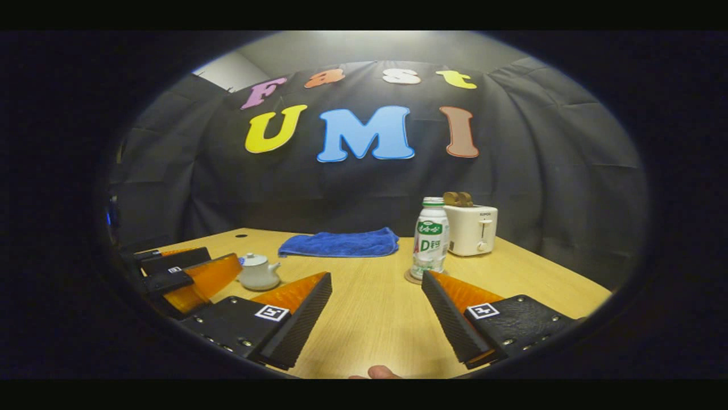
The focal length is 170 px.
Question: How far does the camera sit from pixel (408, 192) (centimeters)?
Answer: 59.1 centimeters

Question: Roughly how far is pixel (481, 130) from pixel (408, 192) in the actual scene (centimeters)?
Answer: 49.1 centimeters

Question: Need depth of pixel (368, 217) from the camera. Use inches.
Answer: 24.5 inches

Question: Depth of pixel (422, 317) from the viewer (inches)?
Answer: 6.9 inches

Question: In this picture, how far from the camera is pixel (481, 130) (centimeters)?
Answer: 49.7 centimeters

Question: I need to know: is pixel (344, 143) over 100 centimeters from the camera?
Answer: no

